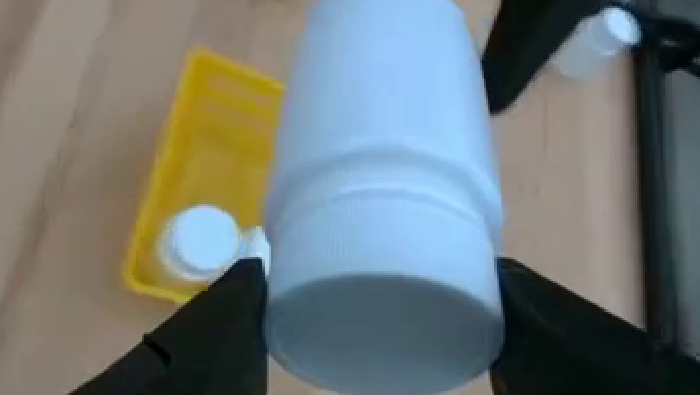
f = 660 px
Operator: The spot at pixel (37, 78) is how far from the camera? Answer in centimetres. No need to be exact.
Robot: 40 centimetres.
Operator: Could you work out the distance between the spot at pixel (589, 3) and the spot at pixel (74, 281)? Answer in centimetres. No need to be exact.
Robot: 32 centimetres.
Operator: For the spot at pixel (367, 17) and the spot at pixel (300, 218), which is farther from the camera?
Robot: The spot at pixel (367, 17).
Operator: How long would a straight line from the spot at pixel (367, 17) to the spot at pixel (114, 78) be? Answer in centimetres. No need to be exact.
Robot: 34 centimetres.
